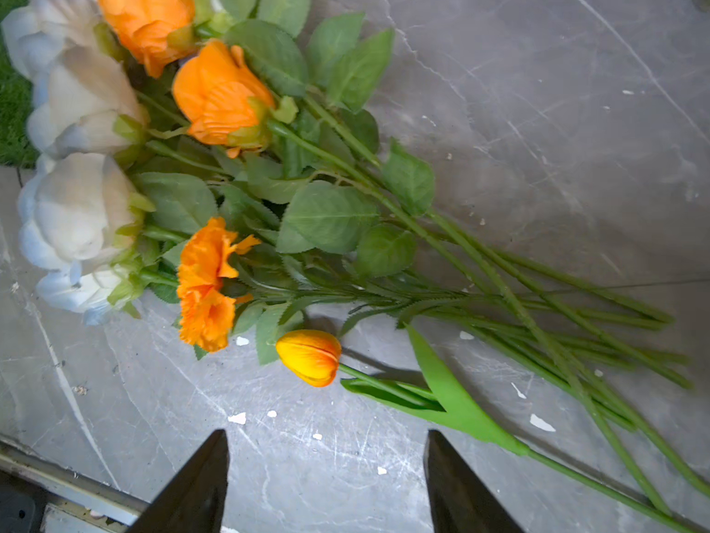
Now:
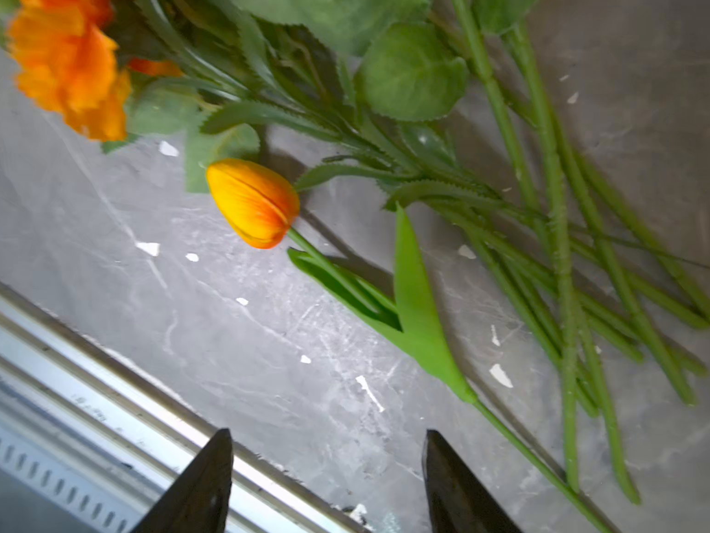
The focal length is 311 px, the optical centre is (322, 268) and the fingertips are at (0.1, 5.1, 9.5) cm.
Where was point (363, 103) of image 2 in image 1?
[362, 275]
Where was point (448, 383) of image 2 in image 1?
[502, 444]
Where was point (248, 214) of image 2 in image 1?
[311, 364]
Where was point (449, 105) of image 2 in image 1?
[411, 258]
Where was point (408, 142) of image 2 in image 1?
[394, 284]
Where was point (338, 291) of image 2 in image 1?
[387, 398]
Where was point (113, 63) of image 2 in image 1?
[233, 308]
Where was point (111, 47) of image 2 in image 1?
[232, 302]
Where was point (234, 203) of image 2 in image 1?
[299, 361]
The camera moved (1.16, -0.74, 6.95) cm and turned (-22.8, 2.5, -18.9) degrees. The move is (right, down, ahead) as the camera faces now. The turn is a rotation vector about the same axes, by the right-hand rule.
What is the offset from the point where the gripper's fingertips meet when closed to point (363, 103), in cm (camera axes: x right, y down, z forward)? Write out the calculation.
Match in image 1: (362, 275)
Lens distortion: small, but non-square pixels can throw off triangulation
Depth by eye ≈ 11.2 cm
Right of the camera ≈ 1.5 cm
Down from the camera ≈ -5.5 cm
From the fingertips = (right, down, depth) − fingertips = (1.5, -5.5, 11.2) − (0.1, 5.1, 9.5) = (1.4, -10.6, 1.7) cm
Between the fingers? no
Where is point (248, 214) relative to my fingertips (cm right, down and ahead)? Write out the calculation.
Match in image 1: (311, 364)
Lens distortion: small
Without the rotation = (311, 364) rotated by (22.8, -2.5, 18.9) degrees = (289, 229)
Parallax in x = 289 − 248 = 41 px
Pixels from centre = 289 − 322 = -33 px
Depth = (focal length × move right − pixels from centre × move ahead) ÷ parallax = (311 × 1.16 − (-33) × 6.95) ÷ 41 = (360.76 − (-229.35)) ÷ 41 = 590.11 ÷ 41 = 14.4 cm
Right of the camera = (x − centre x) × depth ÷ focal length = (248 − 322) × 14.4 ÷ 311 = -3.4 cm
Down from the camera = (y − centre y) × depth ÷ focal length = (214 − 268) × 14.4 ÷ 311 = -2.5 cm
From the fingertips = (right, down, depth) − fingertips = (-3.4, -2.5, 14.4) − (0.1, 5.1, 9.5) = (-3.5, -7.6, 4.9) cm
Between the fingers? no
